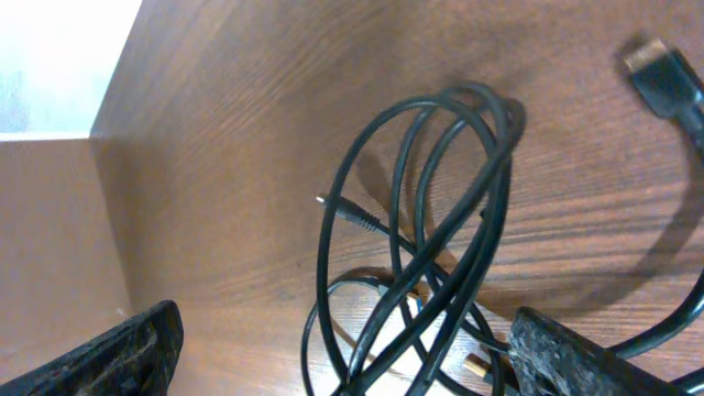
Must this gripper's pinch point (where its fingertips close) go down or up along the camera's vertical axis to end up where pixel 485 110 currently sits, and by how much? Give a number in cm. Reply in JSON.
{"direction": "up", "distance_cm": 7.9}

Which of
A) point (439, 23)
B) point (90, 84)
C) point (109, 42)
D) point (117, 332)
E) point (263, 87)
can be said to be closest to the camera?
point (117, 332)

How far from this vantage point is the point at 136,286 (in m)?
0.752

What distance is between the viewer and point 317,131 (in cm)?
27.6

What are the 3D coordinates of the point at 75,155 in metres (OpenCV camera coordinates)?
(-0.632, -0.094, 0.817)

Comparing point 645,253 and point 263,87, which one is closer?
point 645,253

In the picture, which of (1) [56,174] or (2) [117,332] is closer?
(2) [117,332]

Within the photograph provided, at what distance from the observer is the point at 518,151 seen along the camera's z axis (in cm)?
17.6

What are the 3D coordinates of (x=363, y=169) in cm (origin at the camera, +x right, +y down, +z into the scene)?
(1.0, -1.8, 24.9)

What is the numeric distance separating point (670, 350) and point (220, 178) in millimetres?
386

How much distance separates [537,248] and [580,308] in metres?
0.033

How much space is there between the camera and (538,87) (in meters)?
0.165

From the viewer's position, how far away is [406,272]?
0.120 m

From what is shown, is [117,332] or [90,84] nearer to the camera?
[117,332]

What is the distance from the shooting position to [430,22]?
0.197m

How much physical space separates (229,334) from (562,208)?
1.385ft

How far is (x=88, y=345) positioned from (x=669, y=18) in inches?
8.01

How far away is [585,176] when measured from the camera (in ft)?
0.518

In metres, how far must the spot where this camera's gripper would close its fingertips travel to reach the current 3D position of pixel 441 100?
0.128

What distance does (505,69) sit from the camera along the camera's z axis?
17.4cm

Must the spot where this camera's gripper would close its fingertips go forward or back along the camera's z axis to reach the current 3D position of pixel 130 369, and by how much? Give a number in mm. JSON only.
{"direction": "back", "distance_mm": 23}

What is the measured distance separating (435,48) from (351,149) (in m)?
0.076

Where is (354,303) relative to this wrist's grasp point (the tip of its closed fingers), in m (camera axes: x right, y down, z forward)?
(0.005, 0.048, 0.183)

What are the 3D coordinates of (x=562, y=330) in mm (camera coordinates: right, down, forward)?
(47, 29, 77)

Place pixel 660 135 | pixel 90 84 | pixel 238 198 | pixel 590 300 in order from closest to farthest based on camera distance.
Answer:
pixel 660 135 → pixel 590 300 → pixel 238 198 → pixel 90 84

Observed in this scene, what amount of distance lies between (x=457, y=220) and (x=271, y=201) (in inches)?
9.60

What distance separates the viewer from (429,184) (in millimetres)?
214
